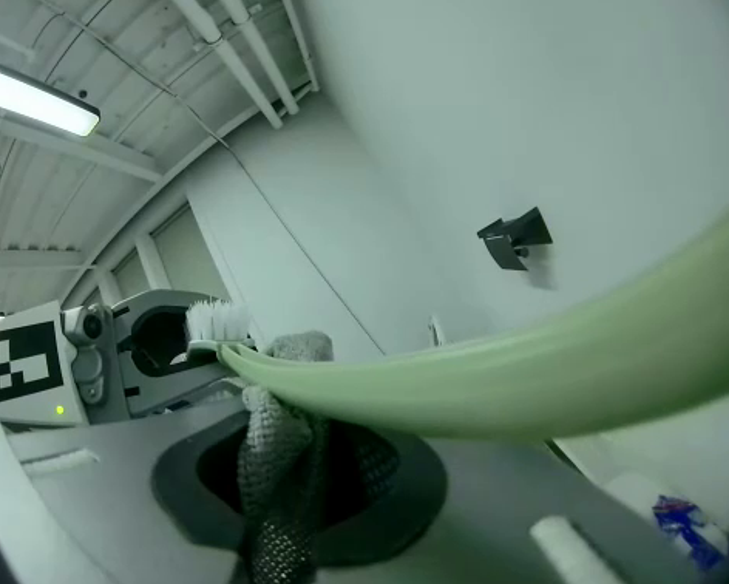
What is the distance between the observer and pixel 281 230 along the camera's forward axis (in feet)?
5.476

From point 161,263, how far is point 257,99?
6.345 ft

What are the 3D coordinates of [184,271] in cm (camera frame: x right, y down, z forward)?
(-178.4, -18.6, 187.5)

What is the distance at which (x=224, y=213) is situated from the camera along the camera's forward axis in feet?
5.396

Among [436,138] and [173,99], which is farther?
[173,99]

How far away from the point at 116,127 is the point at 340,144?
1.744 metres

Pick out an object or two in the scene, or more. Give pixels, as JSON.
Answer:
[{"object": "pale green handle", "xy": [566, 362]}]

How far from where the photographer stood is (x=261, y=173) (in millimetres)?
1608

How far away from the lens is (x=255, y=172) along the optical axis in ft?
5.266

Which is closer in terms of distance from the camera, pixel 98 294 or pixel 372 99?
pixel 372 99

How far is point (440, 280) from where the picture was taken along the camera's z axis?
1.706 metres

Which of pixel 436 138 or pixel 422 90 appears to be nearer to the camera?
pixel 422 90

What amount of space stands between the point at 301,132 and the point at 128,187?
172.2 centimetres

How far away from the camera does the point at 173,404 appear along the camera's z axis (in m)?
0.117

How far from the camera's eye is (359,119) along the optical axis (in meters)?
1.279

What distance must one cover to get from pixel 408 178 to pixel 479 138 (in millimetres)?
699

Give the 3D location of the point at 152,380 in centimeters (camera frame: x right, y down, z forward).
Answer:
(-14.2, 6.7, 11.5)

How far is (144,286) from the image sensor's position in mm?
1877
